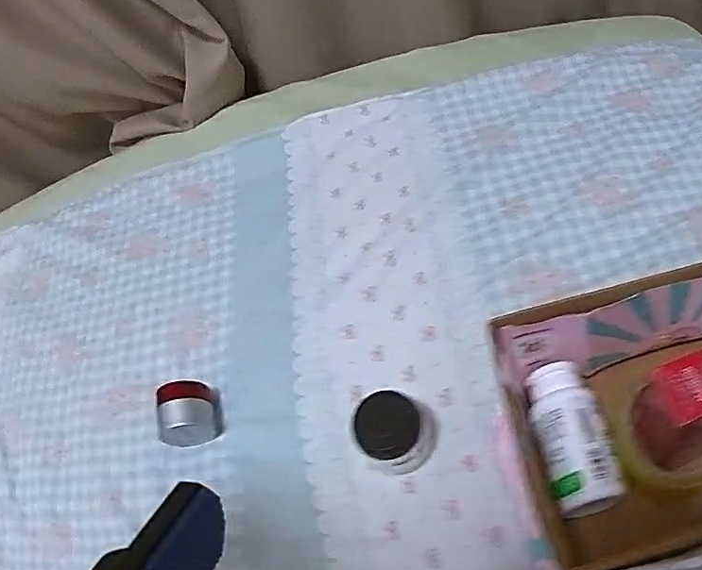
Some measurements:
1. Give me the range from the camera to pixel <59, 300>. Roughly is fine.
67 cm
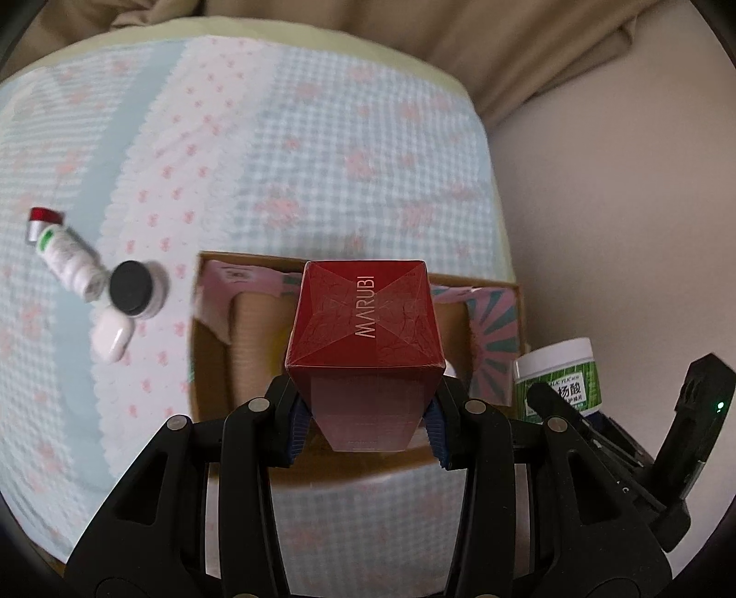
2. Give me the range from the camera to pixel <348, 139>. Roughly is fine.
40 cm
